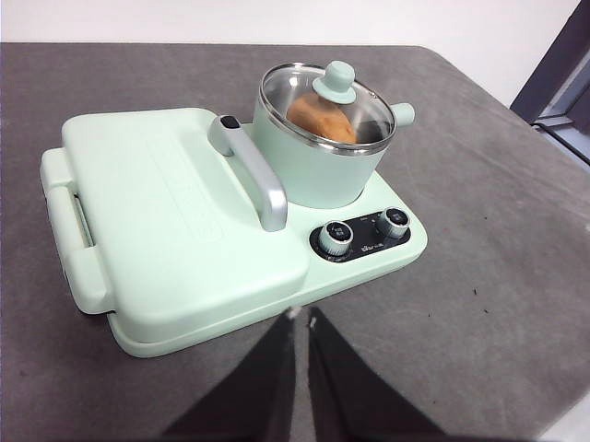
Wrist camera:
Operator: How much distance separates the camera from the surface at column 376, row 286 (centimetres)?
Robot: 49.2 centimetres
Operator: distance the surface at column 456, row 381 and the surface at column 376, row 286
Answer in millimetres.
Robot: 128 millimetres
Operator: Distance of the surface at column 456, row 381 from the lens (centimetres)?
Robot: 43.6 centimetres
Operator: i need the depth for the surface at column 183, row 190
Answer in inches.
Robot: 15.4 inches
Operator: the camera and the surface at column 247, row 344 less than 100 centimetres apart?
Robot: yes
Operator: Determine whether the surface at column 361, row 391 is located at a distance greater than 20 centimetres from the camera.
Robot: no
